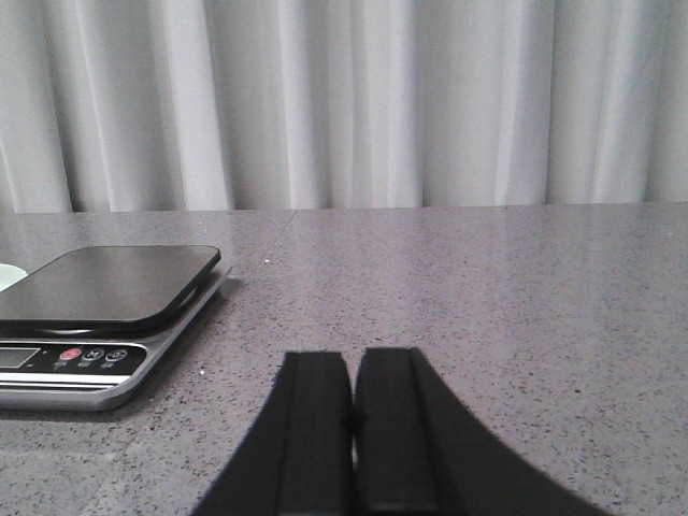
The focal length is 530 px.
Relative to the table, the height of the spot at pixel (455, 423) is 13.4 centimetres.
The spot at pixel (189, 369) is 0.0 centimetres above the table.
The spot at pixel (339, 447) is 13.4 centimetres above the table.
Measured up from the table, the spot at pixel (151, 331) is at 2.4 centimetres.
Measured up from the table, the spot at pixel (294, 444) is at 13.4 centimetres.
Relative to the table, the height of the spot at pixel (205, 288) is 2.4 centimetres.
